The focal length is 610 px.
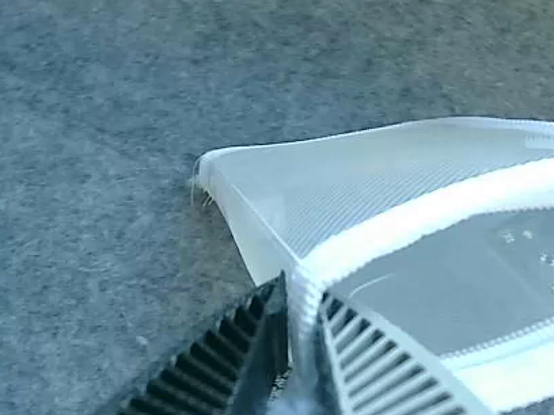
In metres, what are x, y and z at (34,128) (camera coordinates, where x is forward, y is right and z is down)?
(0.324, -0.125, -0.041)

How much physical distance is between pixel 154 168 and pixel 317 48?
115 mm

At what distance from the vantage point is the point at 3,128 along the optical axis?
32.2 centimetres

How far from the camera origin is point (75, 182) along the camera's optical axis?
0.319 metres

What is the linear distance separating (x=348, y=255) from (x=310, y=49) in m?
0.243

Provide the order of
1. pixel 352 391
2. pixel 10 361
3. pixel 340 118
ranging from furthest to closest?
pixel 340 118
pixel 10 361
pixel 352 391

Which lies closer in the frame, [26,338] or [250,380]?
[250,380]

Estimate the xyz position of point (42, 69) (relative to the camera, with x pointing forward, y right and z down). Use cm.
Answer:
(33.2, -12.3, -7.3)

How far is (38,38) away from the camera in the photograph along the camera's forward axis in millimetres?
336

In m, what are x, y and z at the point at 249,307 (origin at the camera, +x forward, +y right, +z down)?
(0.125, -0.006, 0.020)

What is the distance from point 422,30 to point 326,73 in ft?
0.216

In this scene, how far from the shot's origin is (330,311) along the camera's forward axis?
0.123 metres

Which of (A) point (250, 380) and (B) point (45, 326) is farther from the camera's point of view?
(B) point (45, 326)

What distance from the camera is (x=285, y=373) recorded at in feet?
0.420

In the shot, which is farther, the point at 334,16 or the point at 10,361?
the point at 334,16

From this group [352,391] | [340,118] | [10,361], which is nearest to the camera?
[352,391]

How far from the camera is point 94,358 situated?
0.976 feet

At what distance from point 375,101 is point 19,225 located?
19.8 centimetres

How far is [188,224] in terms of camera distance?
12.51 inches

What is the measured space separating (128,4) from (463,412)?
313 millimetres

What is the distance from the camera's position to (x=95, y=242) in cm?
31.2

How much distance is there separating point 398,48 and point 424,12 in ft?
0.096

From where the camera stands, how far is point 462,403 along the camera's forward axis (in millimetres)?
91
